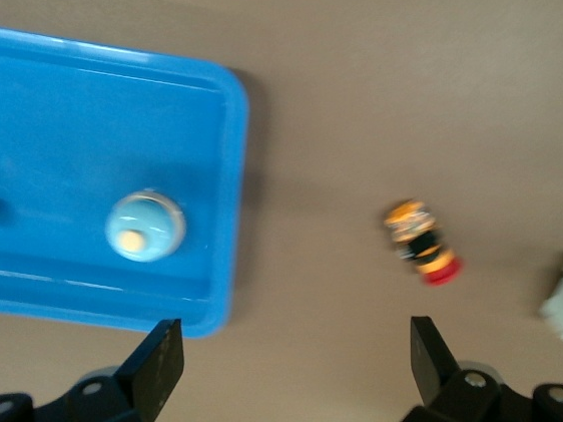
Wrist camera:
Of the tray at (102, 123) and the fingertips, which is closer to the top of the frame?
The tray at (102, 123)
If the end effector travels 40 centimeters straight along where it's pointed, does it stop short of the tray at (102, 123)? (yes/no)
No
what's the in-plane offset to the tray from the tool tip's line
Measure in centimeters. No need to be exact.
left: 19, then up: 9
